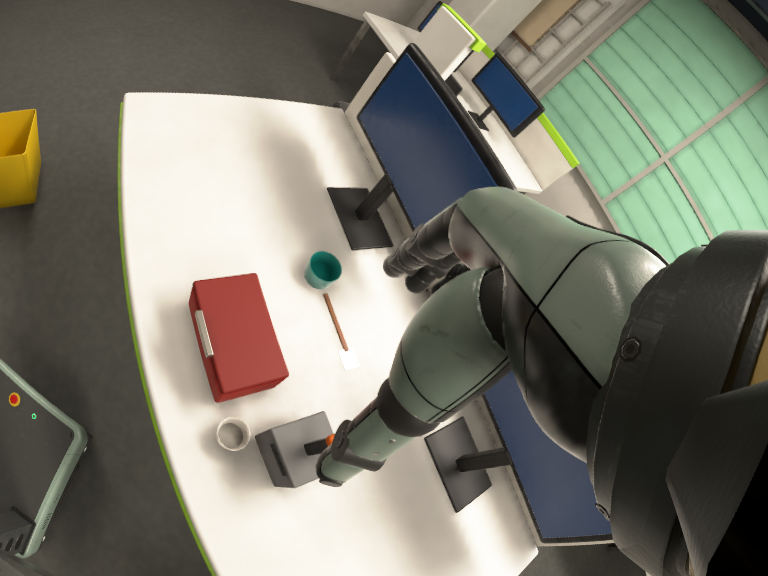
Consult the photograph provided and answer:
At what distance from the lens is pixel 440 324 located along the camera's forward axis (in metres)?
0.09

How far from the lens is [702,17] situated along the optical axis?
1.80 meters

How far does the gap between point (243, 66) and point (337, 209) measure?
2.21 m

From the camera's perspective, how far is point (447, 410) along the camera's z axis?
3.99 inches

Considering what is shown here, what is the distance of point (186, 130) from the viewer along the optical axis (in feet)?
3.48

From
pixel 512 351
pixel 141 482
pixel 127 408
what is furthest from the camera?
pixel 127 408

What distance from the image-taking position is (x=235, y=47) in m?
2.60

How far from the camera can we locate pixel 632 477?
0.125 feet

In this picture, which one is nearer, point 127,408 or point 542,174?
point 127,408

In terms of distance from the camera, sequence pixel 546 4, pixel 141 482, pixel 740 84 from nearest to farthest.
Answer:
1. pixel 141 482
2. pixel 740 84
3. pixel 546 4

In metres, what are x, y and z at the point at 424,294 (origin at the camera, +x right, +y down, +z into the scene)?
(0.140, 0.023, 1.304)

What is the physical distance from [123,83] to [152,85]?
21.4 cm

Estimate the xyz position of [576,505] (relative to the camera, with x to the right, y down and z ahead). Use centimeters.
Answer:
(46.5, 52.5, 72.4)

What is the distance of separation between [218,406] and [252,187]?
2.213 feet

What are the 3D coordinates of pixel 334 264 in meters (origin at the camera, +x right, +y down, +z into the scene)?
(-0.145, -0.069, 1.100)

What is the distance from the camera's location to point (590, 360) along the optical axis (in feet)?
0.18

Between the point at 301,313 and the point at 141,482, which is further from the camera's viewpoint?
the point at 141,482

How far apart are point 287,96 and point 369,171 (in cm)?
171.6

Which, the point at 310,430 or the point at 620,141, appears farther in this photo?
the point at 620,141

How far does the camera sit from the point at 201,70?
89.40 inches

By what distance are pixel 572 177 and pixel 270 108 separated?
3.05 m

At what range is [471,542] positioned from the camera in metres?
0.94

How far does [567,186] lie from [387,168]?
294.5cm
